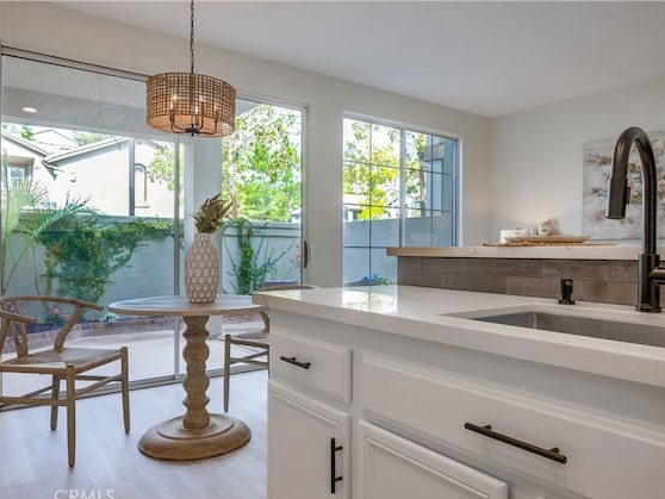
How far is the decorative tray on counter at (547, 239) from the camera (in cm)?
149.2
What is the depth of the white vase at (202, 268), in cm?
248.0
